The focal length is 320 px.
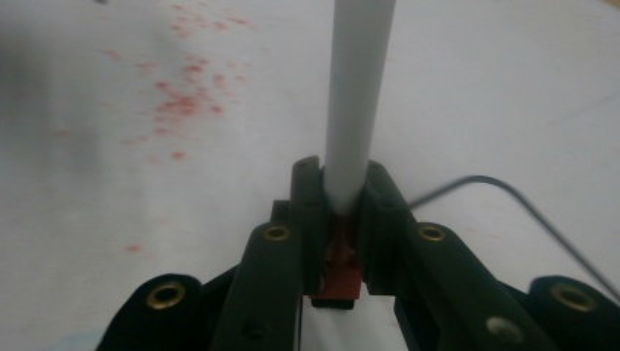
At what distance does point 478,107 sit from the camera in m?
0.176

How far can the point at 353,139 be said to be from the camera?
77 mm

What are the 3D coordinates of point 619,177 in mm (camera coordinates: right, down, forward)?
(151, 1, 154)

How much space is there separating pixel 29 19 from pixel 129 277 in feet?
0.620

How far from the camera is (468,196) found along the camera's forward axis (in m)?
0.139

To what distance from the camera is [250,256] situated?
64 millimetres

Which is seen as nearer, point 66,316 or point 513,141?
point 66,316

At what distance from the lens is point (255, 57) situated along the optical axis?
0.188 meters

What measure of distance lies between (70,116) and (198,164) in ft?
0.238

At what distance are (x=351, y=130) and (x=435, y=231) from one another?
30mm

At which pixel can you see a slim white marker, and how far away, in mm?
[357,94], 69 mm

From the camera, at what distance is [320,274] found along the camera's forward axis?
0.258ft

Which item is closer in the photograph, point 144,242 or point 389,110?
point 144,242

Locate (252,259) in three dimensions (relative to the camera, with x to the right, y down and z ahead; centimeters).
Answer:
(-1.1, 1.7, 6.3)

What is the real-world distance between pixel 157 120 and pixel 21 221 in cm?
6.8

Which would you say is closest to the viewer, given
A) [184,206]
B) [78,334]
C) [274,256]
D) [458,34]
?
[274,256]

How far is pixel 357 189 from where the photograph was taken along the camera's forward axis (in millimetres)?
87

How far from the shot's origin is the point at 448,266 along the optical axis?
0.200 ft
